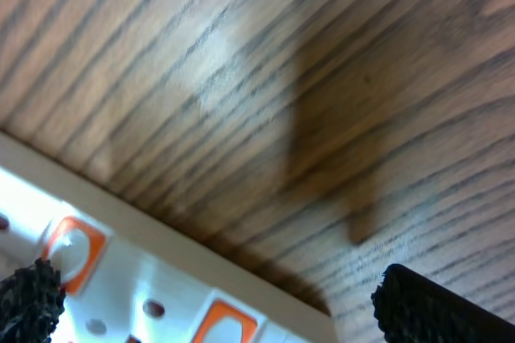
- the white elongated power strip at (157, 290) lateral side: left
